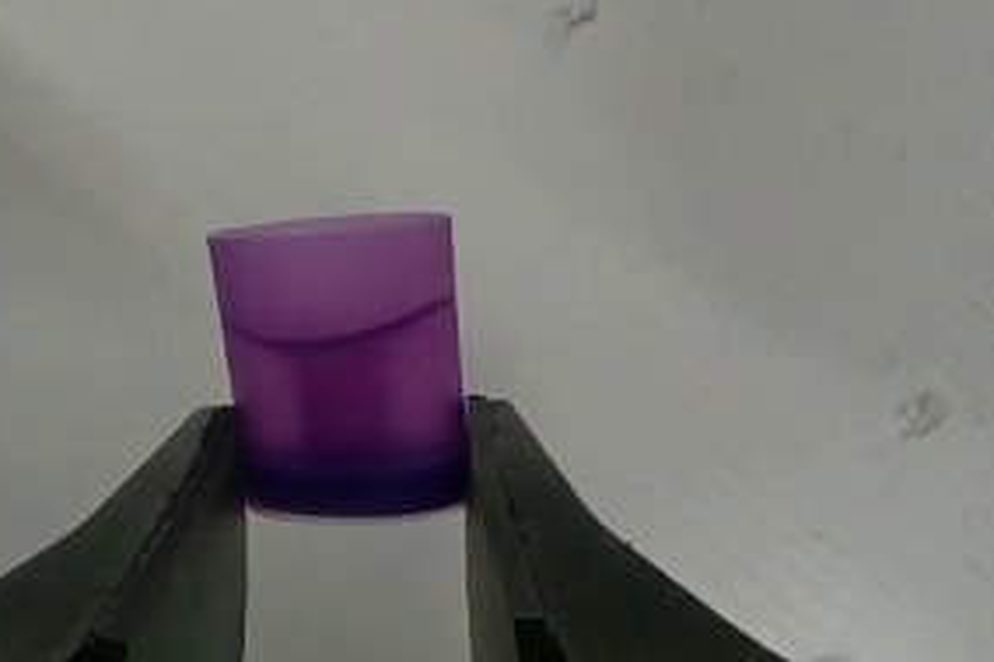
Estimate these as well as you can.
For the purple cap @ (337, 306), the width is 2.4 centimeters.
The range from the camera to the purple cap @ (337, 306) is 14.0 centimeters.
